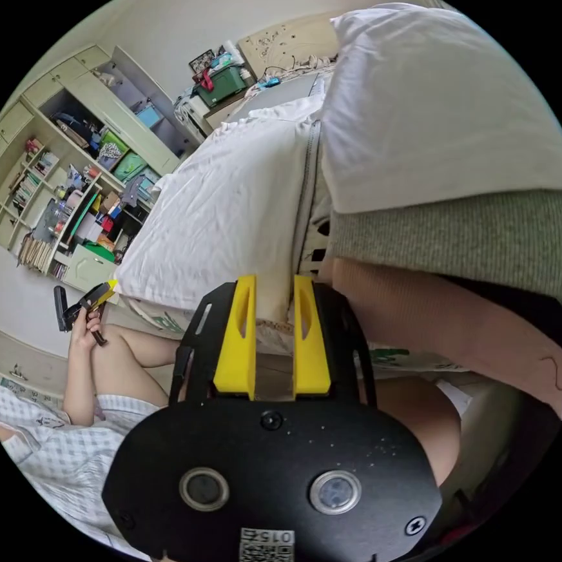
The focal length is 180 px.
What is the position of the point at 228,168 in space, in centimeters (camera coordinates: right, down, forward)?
(-15.5, -33.5, 47.0)

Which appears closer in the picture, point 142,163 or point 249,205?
point 249,205

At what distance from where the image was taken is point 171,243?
455mm

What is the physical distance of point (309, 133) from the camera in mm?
449

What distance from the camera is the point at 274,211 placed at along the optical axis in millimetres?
353

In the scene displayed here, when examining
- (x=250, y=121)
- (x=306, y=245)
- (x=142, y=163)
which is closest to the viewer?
(x=306, y=245)

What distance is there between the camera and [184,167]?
0.697 metres

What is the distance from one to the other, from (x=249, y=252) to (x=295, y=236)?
0.093 meters

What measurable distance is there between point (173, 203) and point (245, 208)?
0.376 metres

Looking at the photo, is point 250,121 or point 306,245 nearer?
point 306,245

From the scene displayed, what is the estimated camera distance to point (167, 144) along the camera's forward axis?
8.675 feet

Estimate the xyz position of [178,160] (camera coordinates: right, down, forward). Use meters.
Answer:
(-1.994, -2.368, 2.780)

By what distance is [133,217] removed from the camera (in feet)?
6.683

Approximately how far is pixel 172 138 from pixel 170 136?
0.065 metres

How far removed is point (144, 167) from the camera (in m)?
2.234

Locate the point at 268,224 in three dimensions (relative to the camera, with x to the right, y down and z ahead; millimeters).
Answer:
(-24, -110, 346)

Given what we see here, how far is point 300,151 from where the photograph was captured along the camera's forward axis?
402 mm

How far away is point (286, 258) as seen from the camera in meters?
0.314

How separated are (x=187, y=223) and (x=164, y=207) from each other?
0.263 m

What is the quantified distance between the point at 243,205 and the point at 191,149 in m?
4.173

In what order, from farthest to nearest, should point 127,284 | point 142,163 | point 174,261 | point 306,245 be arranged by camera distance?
point 142,163 → point 127,284 → point 174,261 → point 306,245

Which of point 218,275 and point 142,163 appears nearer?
point 218,275

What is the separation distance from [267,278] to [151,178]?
12.054 feet
